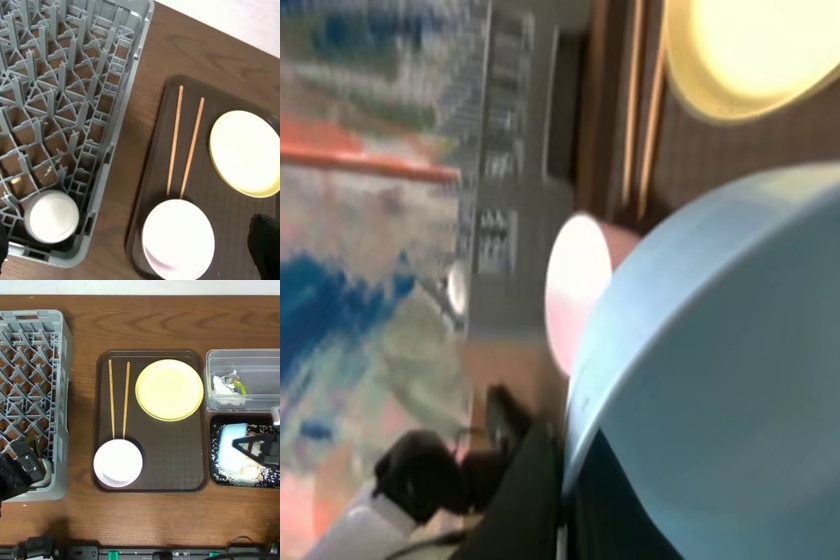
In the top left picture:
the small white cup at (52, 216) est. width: 65 millimeters
